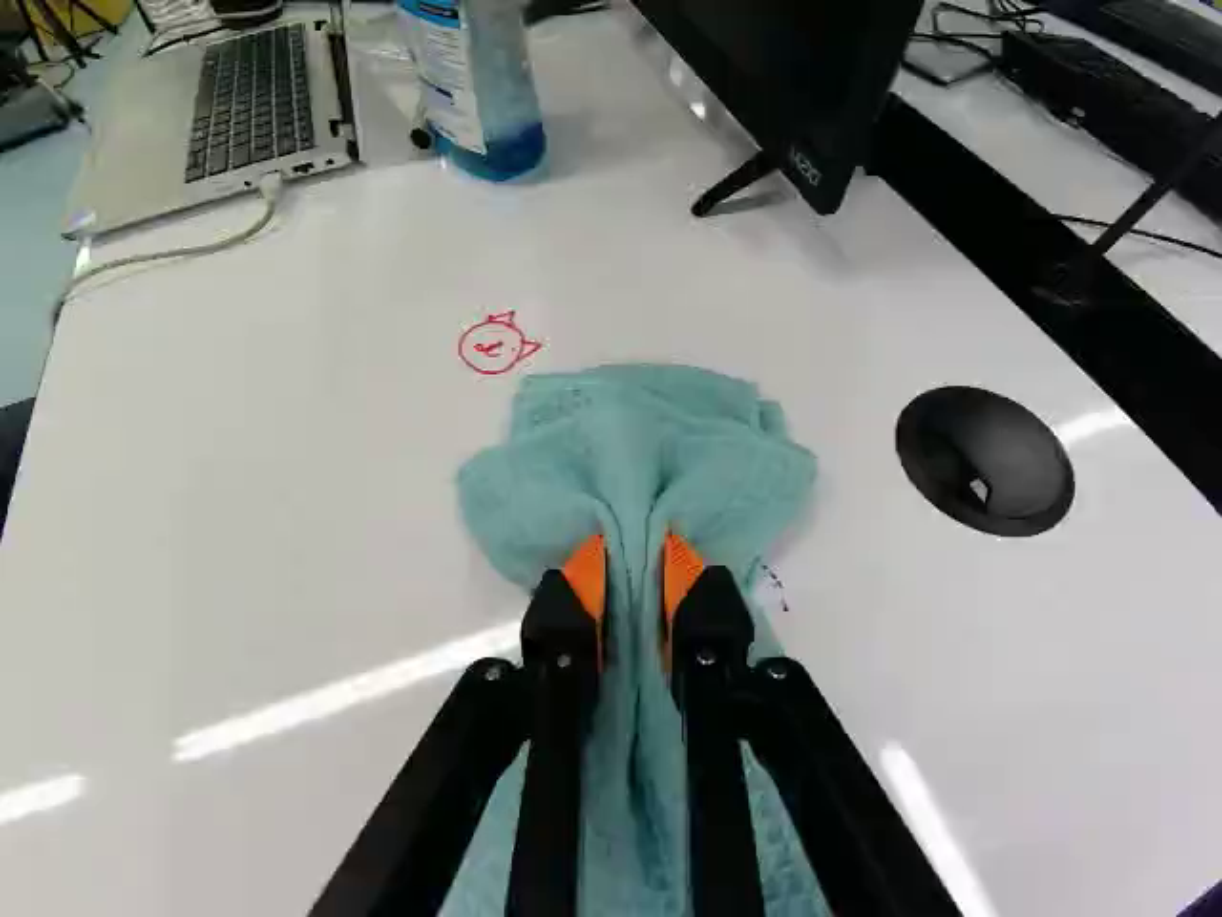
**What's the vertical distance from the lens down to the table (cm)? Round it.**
around 21 centimetres

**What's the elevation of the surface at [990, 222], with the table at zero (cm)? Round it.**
around 0 centimetres

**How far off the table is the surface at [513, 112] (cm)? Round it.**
around 4 centimetres

